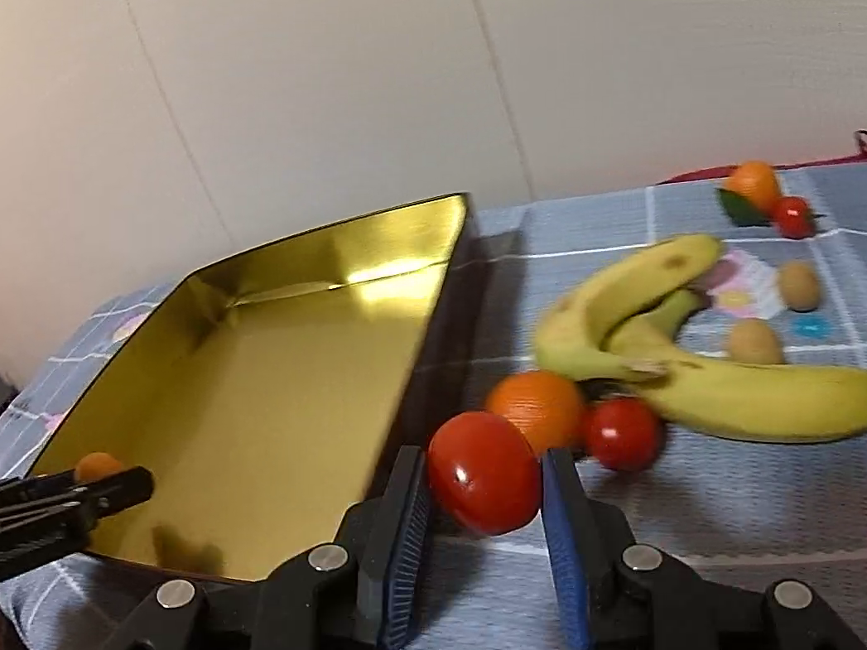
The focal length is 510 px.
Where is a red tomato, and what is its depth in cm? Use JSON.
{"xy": [486, 473], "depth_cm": 11.2}
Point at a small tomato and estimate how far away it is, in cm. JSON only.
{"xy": [623, 434], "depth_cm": 18.2}
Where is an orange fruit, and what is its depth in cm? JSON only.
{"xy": [97, 464], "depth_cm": 21.2}
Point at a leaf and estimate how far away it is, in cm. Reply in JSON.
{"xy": [742, 209], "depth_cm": 29.2}
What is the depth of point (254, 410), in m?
0.298
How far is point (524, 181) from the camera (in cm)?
45.5
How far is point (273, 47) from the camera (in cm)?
42.3
